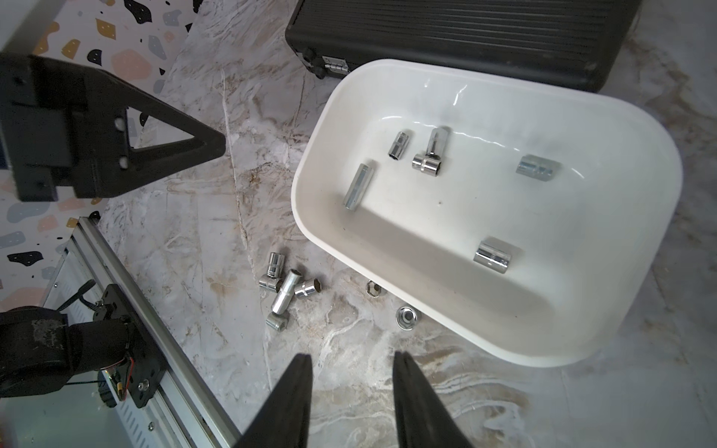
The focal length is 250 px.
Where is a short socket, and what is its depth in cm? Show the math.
Location: (310, 286)
Edge pixels: (294, 293), (320, 283)
Apparent size = sqrt((320 - 294)^2 + (293 - 283)^2) = 28 px
True size: about 3.0 cm
Depth = focal length * true size / apparent size = 250 * 3.0 / 28 = 26.8 cm
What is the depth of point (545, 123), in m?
0.189
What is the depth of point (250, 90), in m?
0.386
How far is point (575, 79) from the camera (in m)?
0.165
